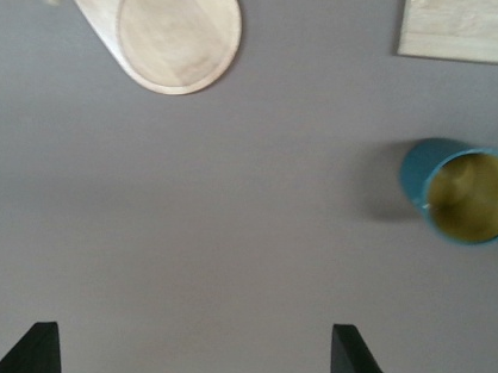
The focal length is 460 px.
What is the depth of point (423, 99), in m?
0.46
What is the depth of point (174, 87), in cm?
48.1
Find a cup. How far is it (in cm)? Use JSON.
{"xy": [466, 194], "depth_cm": 46.3}
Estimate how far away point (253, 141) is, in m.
0.49
